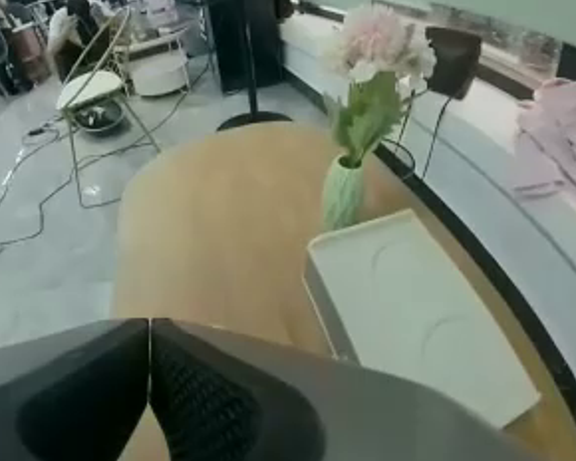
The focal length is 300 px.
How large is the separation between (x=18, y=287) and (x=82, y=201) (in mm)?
510

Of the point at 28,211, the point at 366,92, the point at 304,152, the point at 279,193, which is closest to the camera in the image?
the point at 366,92

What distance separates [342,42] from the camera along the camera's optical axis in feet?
0.945

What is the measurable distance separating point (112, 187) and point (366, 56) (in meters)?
1.319

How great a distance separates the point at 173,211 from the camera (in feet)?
1.685

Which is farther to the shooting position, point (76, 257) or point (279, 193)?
point (76, 257)

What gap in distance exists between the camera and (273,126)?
71.5 cm

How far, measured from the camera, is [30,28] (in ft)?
7.368

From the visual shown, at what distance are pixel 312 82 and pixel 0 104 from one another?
3590mm

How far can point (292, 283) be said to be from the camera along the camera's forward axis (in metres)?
0.432

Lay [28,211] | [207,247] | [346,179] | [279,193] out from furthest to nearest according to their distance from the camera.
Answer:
[28,211]
[279,193]
[207,247]
[346,179]

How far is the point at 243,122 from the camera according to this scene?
1.571 meters

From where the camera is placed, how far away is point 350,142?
1.197ft

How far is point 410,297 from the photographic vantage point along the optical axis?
1.110ft

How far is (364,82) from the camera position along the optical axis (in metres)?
0.288

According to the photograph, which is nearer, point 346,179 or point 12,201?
point 346,179

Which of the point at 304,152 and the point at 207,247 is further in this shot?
the point at 304,152

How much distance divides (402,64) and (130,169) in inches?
54.95

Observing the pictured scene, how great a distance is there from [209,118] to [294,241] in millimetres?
1472

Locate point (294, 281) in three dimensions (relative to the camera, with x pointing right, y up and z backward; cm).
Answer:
(1.1, -6.9, -43.5)

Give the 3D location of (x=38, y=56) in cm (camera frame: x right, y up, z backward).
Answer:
(-306.7, 225.5, -250.4)

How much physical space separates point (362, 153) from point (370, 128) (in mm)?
40

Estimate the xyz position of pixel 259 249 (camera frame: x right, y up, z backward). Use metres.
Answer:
(-0.042, -0.029, -0.468)
